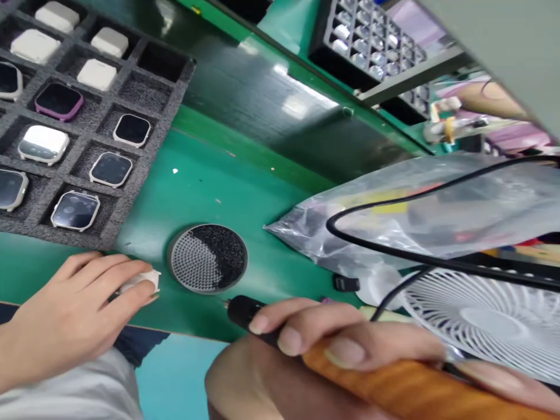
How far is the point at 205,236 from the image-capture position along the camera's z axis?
24.5 cm

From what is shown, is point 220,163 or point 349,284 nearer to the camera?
point 220,163

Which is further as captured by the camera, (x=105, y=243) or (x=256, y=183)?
(x=256, y=183)

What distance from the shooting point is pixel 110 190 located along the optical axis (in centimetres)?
13.4

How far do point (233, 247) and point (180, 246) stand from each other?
7.5cm

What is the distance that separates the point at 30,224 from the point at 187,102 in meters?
0.329

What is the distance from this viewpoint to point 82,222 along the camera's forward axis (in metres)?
0.115

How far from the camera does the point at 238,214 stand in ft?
1.014

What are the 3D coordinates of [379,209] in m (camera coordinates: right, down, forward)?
(0.123, -0.001, 0.397)

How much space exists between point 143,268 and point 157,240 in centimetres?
5.5

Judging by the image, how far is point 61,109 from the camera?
105mm

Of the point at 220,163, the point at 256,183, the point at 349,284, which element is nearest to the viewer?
the point at 220,163

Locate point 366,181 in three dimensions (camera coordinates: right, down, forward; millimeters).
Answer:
(102, -51, 365)

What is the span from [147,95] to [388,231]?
0.401 meters

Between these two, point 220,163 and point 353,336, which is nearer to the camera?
point 353,336

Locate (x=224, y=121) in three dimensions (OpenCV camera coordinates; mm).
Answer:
(-79, -206, 331)

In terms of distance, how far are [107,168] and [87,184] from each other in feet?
0.107

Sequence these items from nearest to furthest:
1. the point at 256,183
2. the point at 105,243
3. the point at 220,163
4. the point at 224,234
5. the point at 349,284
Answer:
the point at 105,243
the point at 224,234
the point at 220,163
the point at 256,183
the point at 349,284

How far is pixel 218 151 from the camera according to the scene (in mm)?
309

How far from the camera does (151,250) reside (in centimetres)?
20.0

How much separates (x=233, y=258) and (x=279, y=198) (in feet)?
0.558

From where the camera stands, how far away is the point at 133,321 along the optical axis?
0.190 metres

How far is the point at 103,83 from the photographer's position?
0.140m
